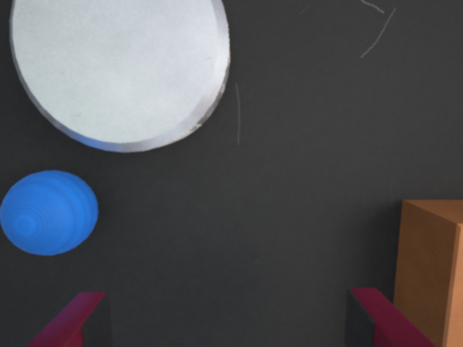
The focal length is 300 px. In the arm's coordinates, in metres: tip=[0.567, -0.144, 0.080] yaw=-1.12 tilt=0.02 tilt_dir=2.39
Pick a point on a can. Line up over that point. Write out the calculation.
Can: pixel (122, 66)
Spot straight below the gripper: (230, 252)
Offset right in the image ~ -0.040 m
Offset up in the image ~ 0.090 m
Image right, in the arm's axes = (cos(yaw), sin(yaw)) = (cos(-1.12), sin(-1.12)) = (0.436, -0.900)
Image up, in the arm's axes = (-sin(yaw), cos(yaw)) = (0.900, 0.436)
Move = offset right * image right + offset up * image up = -0.040 * (0.436, -0.900) + 0.090 * (0.900, 0.436) = (0.064, 0.075) m
Goal = tip + move = (0.567, -0.144) + (0.064, 0.075) = (0.631, -0.069) m
Length of the move = sqrt(0.064**2 + 0.075**2) = 0.099 m
Already lined up (within 0.02 m)? 0.099 >= 0.02, so no
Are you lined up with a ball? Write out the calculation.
Ball: pixel (48, 212)
Spot straight below the gripper: (230, 252)
Offset right in the image ~ -0.073 m
Offset up in the image ~ 0.034 m
Image right, in the arm's axes = (cos(yaw), sin(yaw)) = (cos(-1.12), sin(-1.12)) = (0.436, -0.900)
Image up, in the arm's axes = (-sin(yaw), cos(yaw)) = (0.900, 0.436)
Move = offset right * image right + offset up * image up = -0.073 * (0.436, -0.900) + 0.034 * (0.900, 0.436) = (-0.001, 0.081) m
Goal = tip + move = (0.567, -0.144) + (-0.001, 0.081) = (0.566, -0.063) m
Length of the move = sqrt((-0.001)**2 + 0.081**2) = 0.081 m
Lined up (within 0.02 m)? 0.081 >= 0.02, so no
